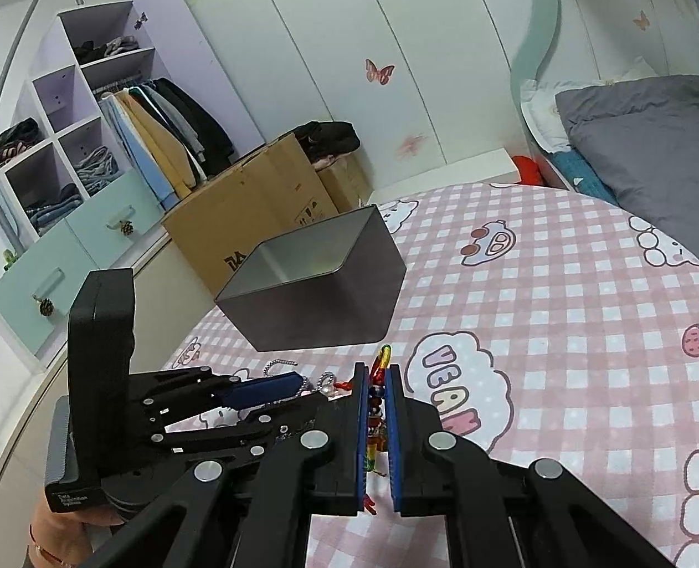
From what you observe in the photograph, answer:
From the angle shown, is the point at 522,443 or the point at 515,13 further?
the point at 515,13

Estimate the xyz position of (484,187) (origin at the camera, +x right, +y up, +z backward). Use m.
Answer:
(0.153, 0.112, -0.361)

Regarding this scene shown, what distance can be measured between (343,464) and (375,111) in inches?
57.81

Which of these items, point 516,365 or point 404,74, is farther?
point 404,74

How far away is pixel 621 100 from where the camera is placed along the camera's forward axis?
0.73 metres

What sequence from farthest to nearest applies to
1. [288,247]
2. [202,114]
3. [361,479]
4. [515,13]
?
[202,114]
[515,13]
[288,247]
[361,479]

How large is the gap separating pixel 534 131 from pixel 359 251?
45.64 inches

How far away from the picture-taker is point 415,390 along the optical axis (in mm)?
198

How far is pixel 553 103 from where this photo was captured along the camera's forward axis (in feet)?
3.18

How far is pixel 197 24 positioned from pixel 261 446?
174.7 centimetres

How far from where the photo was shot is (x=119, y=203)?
99.1 centimetres

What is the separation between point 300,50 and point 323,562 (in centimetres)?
156.6

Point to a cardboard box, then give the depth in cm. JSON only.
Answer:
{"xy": [265, 194], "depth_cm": 88.2}

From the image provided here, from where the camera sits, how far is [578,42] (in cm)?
87.3

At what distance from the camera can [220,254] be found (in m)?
1.04

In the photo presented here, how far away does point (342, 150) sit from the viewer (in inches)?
49.67

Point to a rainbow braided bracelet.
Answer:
(378, 416)

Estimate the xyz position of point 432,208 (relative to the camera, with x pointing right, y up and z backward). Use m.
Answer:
(0.092, 0.084, -0.368)

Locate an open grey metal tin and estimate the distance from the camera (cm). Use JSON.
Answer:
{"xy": [314, 288], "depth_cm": 23.4}

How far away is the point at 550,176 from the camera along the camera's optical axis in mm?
999
